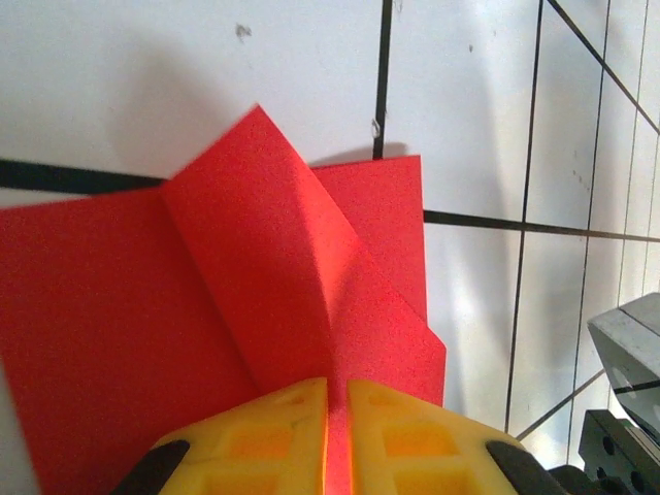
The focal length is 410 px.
Where is the red sheet @ (175, 301) left-right relative to the gripper fingers, and how far?
Options: left: 2.8 centimetres | right: 2.8 centimetres
left: 2.8 centimetres
How much higher or lower than the tool line is the red sheet @ (175, 301), as seen by the wrist camera?
Options: up: 3.3 centimetres | down: 3.3 centimetres
up: 3.3 centimetres
